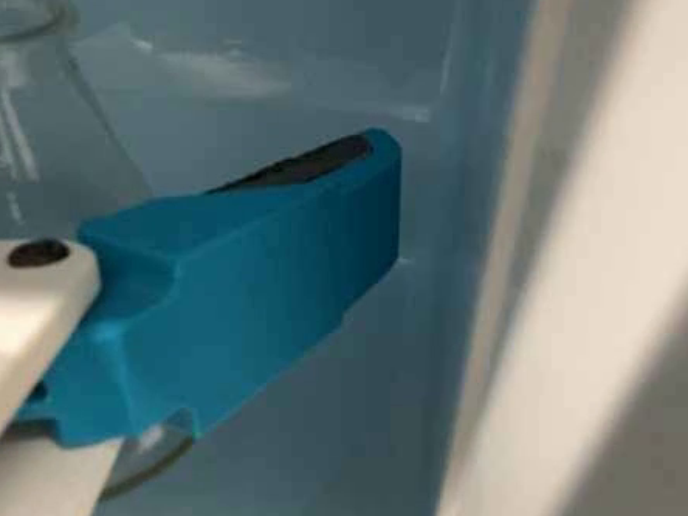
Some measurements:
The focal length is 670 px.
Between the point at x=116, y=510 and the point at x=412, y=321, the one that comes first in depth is the point at x=116, y=510.
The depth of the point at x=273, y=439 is 19 cm.
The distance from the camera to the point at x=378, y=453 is 19 cm.
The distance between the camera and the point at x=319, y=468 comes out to 18 cm.
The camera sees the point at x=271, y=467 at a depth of 18 cm.
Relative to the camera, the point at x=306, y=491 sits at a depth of 18 cm.
